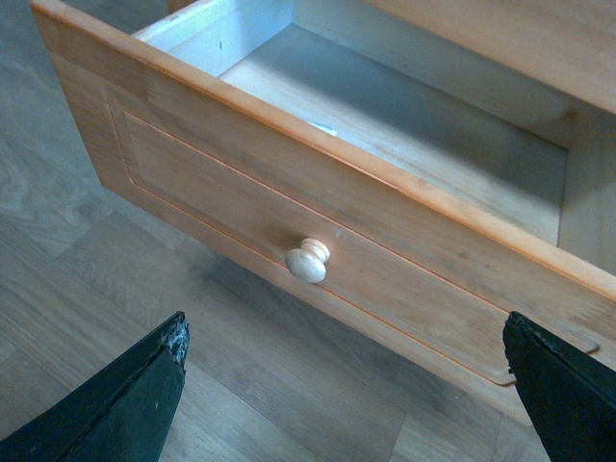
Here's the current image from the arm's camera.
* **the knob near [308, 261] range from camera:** 21 centimetres
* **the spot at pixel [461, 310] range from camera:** 21 centimetres
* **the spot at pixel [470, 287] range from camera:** 19 centimetres
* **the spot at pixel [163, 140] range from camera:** 22 centimetres
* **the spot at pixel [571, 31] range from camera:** 22 centimetres
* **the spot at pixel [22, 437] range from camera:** 6 centimetres
